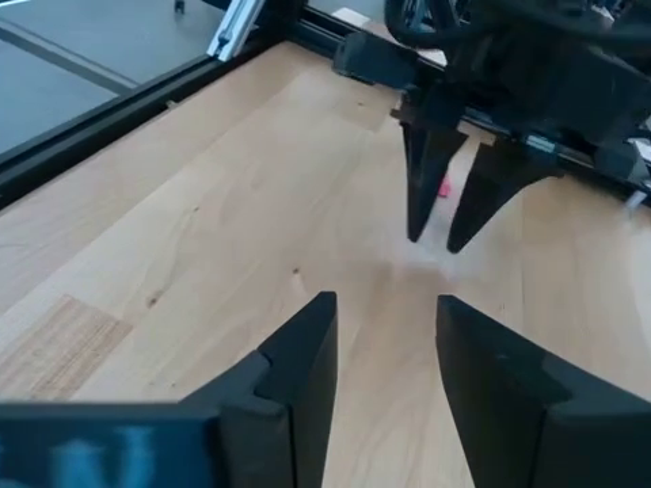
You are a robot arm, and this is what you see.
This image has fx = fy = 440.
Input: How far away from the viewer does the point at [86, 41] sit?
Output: 188.2 cm
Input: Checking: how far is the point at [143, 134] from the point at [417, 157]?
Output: 18.2 cm
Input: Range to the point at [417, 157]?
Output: 25.3 cm
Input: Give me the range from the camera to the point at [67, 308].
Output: 19.7 cm
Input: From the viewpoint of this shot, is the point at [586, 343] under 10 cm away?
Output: No
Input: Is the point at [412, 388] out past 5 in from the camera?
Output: Yes
